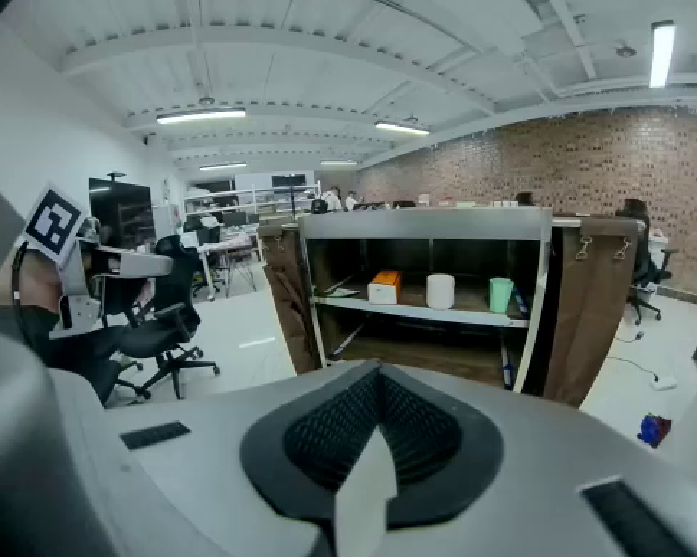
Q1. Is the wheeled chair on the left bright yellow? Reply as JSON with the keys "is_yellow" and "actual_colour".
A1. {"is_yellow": false, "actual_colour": "black"}

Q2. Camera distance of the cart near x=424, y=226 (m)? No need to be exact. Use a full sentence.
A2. The cart near x=424, y=226 appears at a camera distance of 0.5m.

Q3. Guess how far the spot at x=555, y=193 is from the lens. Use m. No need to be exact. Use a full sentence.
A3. The spot at x=555, y=193 lies at roughly 2.1m from the camera.

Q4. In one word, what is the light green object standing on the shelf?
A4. Cup

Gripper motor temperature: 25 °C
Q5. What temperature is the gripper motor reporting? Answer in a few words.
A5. 25 °C

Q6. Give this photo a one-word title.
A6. Office

